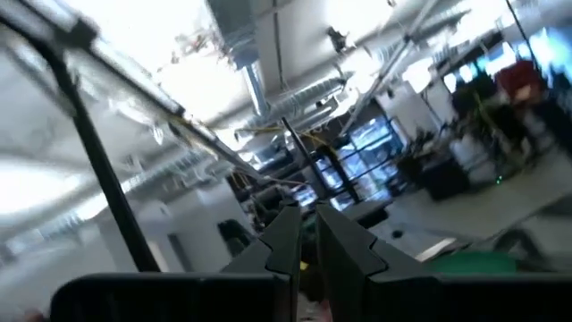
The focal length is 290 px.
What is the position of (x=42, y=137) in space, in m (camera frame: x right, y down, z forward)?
(-2.491, -0.270, 2.959)

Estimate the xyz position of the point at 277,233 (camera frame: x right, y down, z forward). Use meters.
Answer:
(-0.002, 0.019, 0.077)

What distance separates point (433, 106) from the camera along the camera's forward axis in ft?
15.368

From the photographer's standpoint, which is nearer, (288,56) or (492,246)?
(492,246)

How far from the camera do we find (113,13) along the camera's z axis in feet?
7.357

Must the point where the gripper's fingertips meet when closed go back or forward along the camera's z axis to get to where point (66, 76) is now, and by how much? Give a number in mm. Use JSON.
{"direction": "forward", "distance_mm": 709}

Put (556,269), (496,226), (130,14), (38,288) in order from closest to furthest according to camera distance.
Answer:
(556,269)
(130,14)
(496,226)
(38,288)

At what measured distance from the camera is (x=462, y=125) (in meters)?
4.427

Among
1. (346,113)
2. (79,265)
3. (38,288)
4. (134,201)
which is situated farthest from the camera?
(346,113)

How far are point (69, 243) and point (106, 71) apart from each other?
3.820m

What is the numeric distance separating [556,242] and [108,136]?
4536 mm

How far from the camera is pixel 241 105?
4481 mm

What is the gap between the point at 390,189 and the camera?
16.273ft

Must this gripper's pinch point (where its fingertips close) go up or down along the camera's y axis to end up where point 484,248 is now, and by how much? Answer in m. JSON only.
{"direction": "down", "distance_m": 0.164}

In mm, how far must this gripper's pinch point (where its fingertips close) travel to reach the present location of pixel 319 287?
592

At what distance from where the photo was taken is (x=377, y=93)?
5.160m

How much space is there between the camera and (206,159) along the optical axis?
5221 mm

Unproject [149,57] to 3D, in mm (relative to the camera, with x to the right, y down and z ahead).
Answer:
(-1299, -1028, 2795)

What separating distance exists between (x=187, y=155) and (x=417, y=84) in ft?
13.230

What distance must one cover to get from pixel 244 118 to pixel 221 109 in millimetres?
518

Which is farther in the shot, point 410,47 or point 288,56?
point 410,47

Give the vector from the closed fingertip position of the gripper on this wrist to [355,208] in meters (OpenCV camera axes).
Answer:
(0.356, 0.212, 1.360)

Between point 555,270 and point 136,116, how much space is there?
382.1 centimetres

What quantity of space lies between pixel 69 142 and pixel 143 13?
182.0 centimetres

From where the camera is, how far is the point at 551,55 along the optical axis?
351.4 centimetres

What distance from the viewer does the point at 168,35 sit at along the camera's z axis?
8.749 feet
